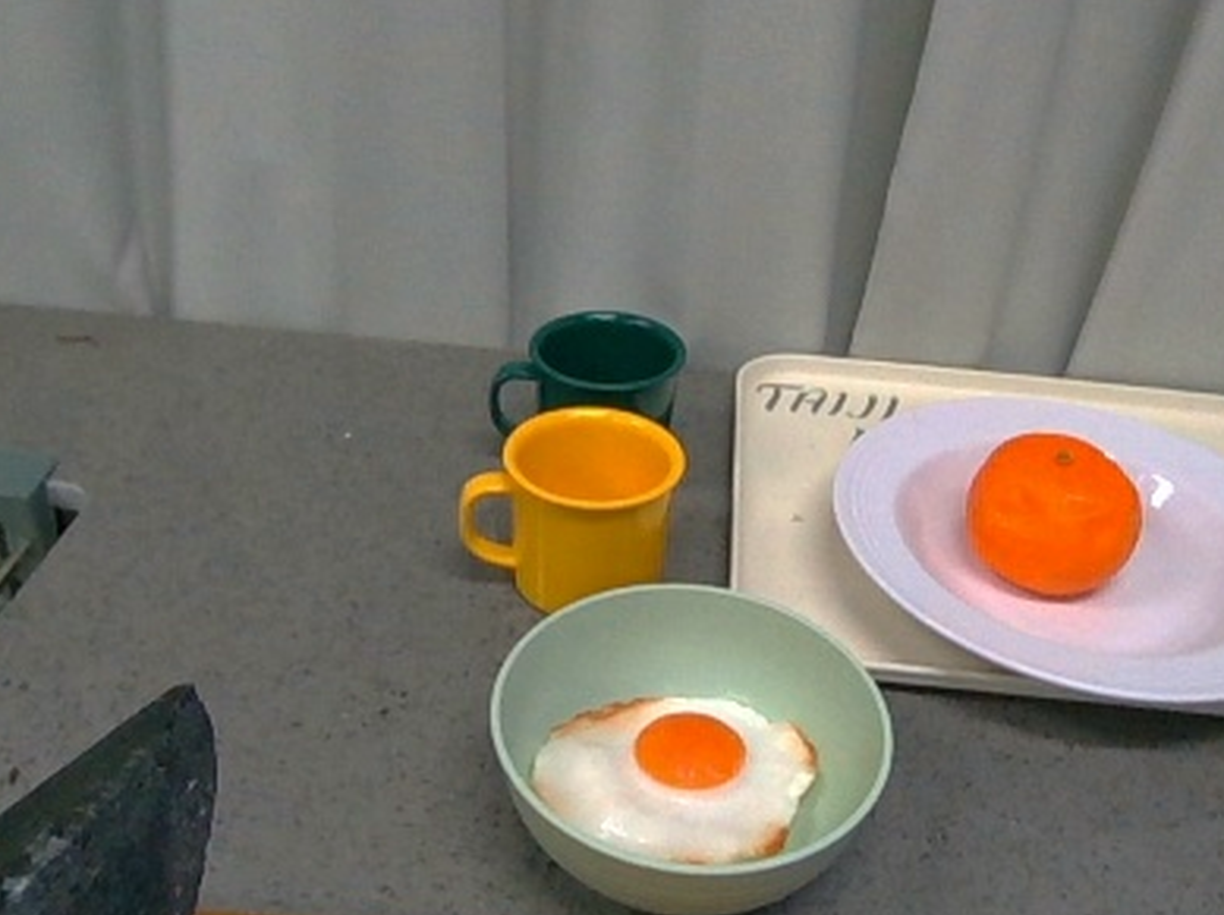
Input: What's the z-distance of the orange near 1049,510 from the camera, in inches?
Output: 21.4 in
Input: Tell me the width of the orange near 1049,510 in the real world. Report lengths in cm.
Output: 7.3 cm
